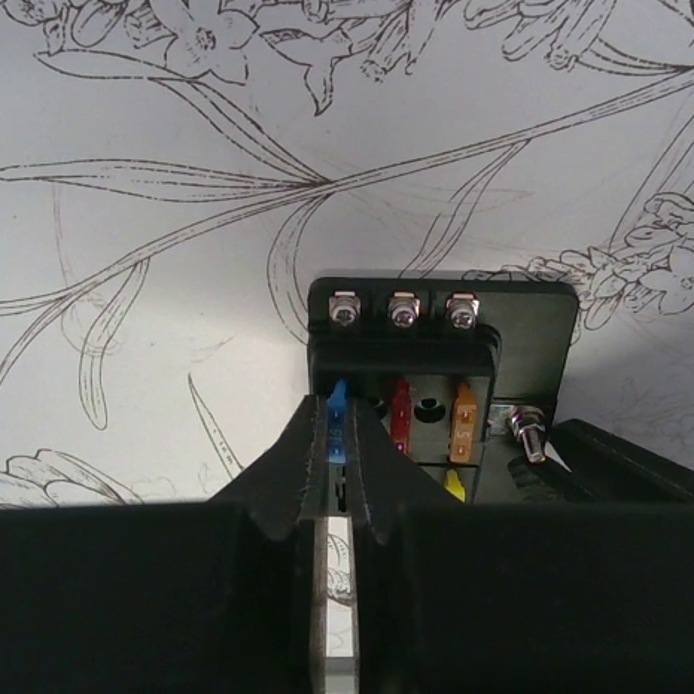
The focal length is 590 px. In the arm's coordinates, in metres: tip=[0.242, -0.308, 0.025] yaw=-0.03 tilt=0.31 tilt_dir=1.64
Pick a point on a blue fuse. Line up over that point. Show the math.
Blue fuse: pixel (338, 405)
Going straight down, the gripper lands at: (327, 357)
Gap right in the image ≈ 0.005 m
Gap up in the image ≈ 0.005 m (as if seen from straight overhead; perspective puts the point's pixel below the landing spot)
Image right, in the arm's axes = (cos(yaw), sin(yaw)) = (cos(-0.03), sin(-0.03)) = (1.000, -0.030)
Image up, in the arm's axes = (-sin(yaw), cos(yaw)) = (0.030, 1.000)
Move = gap right × image right + gap up × image up = 0.005 × (1.000, -0.030) + 0.005 × (0.030, 1.000) = (0.005, 0.005) m
New position = tip + move = (0.242, -0.308) + (0.005, 0.005) = (0.247, -0.303) m
Length of the move = √(0.005² + 0.005²) = 0.007 m
Lined up before the move (within 0.02 m)? 0.007 < 0.02, so yes
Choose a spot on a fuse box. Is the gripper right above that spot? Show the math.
Fuse box: pixel (524, 319)
Going straight down, the gripper lands at: (327, 357)
Gap right in the image ≈ 0.053 m
Gap up in the image ≈ 0.017 m
Image right, in the arm's axes = (cos(yaw), sin(yaw)) = (cos(-0.03), sin(-0.03)) = (1.000, -0.030)
Image up, in the arm's axes = (-sin(yaw), cos(yaw)) = (0.030, 1.000)
Move = gap right × image right + gap up × image up = 0.053 × (1.000, -0.030) + 0.017 × (0.030, 1.000) = (0.054, 0.015) m
New position = tip + move = (0.242, -0.308) + (0.054, 0.015) = (0.296, -0.293) m
Length of the move = √(0.054² + 0.015²) = 0.056 m
Lined up (within 0.02 m)? 0.056 ≥ 0.02, so no
